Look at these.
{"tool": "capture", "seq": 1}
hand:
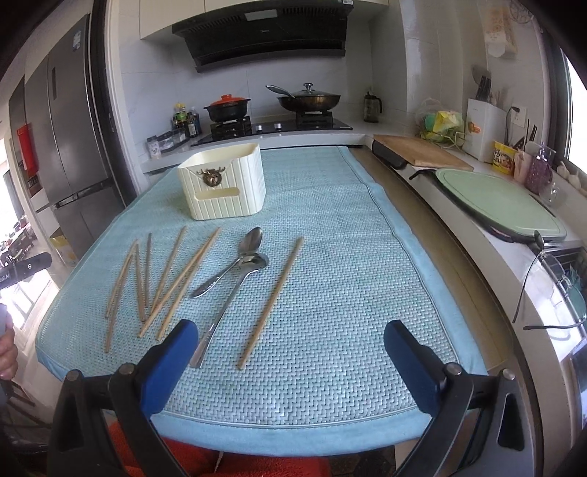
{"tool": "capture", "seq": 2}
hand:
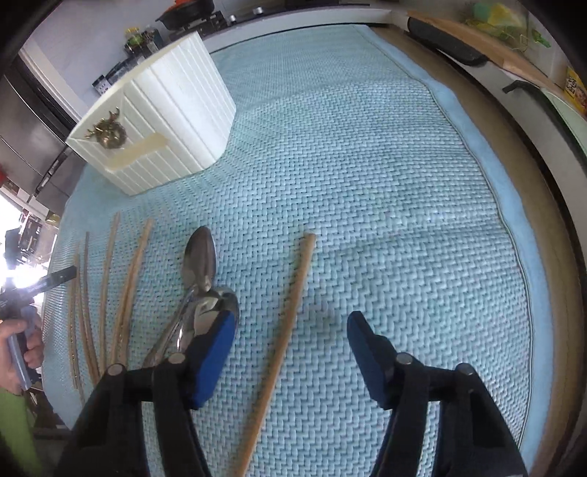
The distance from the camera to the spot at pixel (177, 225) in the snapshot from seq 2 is 188 mm.
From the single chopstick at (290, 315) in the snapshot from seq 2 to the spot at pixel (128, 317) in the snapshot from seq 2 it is 154 mm.
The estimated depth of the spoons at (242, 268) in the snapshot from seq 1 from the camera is 326 mm.
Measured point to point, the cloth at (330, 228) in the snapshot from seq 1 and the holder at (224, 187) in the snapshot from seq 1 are 218 mm apart.
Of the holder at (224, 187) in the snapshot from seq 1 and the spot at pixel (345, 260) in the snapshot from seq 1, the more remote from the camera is the holder at (224, 187) in the snapshot from seq 1.
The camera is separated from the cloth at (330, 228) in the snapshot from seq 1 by 404 mm.
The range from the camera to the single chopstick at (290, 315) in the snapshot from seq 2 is 137 mm.
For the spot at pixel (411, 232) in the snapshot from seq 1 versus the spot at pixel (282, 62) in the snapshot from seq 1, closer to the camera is the spot at pixel (411, 232) in the snapshot from seq 1.
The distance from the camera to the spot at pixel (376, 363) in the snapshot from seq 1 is 205 mm.
